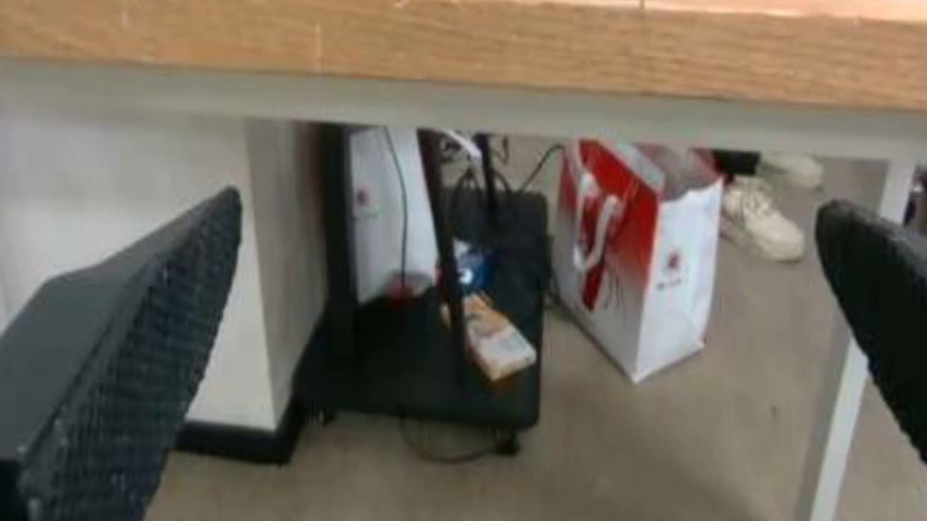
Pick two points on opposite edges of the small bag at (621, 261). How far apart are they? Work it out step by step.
True span ≈ 34.8 cm
Endpoints: (553, 255), (714, 270)
Span in pixels = √((714 - 553)² + (270 - 255)²) = 162 px
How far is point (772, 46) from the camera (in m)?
0.207
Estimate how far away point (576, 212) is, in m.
1.502
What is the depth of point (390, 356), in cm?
129.5
